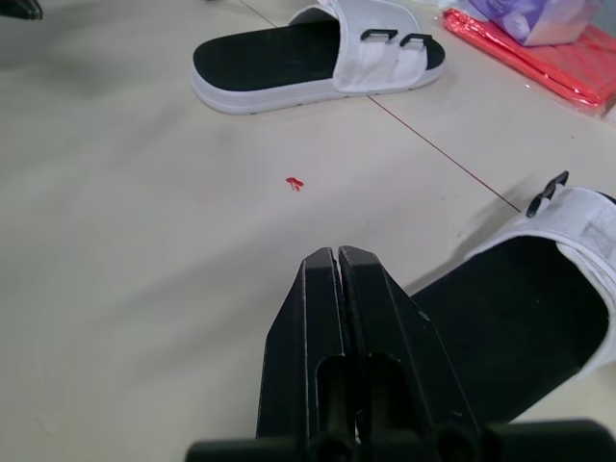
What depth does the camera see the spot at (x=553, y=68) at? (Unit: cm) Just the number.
43.3
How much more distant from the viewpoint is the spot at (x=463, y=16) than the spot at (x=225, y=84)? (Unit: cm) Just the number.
18.2
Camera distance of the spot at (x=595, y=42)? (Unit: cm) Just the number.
49.3
